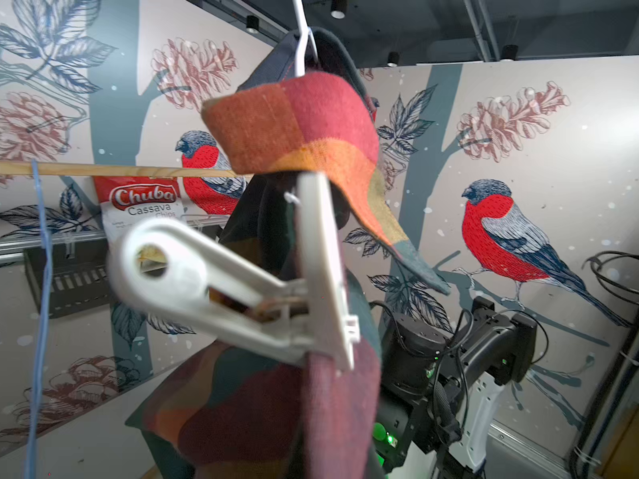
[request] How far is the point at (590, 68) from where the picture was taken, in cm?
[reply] about 58 centimetres
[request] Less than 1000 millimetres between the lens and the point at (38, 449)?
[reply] yes
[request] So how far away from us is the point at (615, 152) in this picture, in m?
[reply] about 0.58 metres
